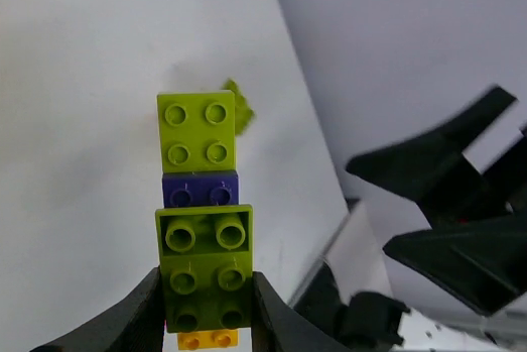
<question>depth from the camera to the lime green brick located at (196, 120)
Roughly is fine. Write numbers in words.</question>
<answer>Thirteen centimetres.</answer>
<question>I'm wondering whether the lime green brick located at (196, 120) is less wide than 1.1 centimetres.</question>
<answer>No.</answer>
